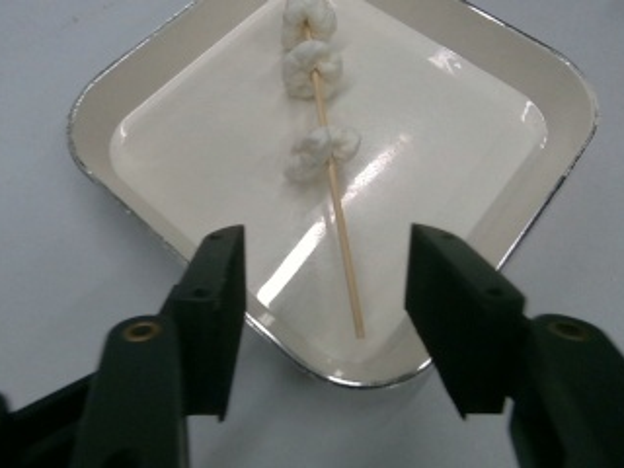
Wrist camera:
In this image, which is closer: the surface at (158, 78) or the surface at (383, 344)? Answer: the surface at (383, 344)
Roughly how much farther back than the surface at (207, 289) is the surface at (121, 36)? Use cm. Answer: 11.0 cm
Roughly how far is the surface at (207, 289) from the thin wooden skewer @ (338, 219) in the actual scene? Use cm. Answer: 8.5 cm
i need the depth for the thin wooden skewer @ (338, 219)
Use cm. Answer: 15.2 cm
